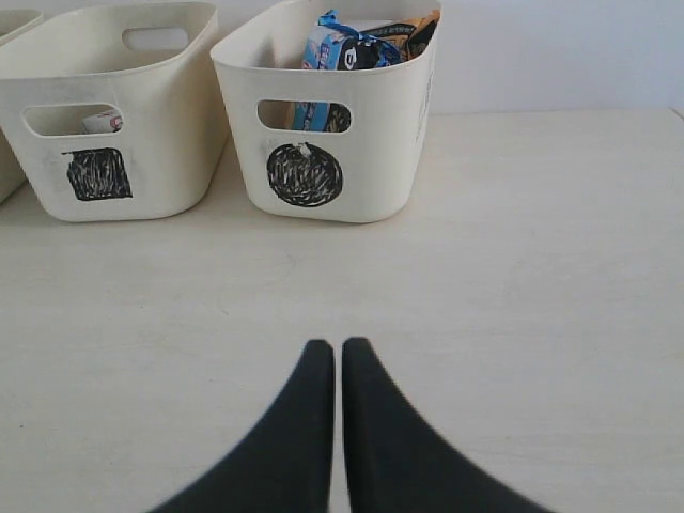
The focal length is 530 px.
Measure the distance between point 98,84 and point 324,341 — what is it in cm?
25.7

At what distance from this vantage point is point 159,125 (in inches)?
17.12

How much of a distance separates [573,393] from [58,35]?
0.59m

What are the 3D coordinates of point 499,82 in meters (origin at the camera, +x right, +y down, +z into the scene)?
(0.190, -0.181, 0.633)

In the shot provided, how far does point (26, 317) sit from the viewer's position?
39.4 centimetres

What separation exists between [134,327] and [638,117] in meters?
0.59

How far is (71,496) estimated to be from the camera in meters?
0.28

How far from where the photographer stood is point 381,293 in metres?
0.40

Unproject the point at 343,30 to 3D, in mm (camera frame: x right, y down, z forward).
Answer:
(3, -180, 469)

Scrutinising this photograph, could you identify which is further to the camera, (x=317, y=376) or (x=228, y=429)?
(x=228, y=429)

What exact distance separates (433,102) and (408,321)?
14.44 inches

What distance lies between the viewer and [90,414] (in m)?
0.32

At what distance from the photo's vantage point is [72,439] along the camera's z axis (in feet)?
1.01

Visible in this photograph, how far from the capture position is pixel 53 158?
44.8 centimetres

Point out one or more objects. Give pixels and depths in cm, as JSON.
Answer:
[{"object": "white carton", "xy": [102, 122], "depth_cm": 56.1}]

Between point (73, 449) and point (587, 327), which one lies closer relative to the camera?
point (73, 449)

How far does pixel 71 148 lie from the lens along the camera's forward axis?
441mm

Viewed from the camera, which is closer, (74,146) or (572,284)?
(572,284)
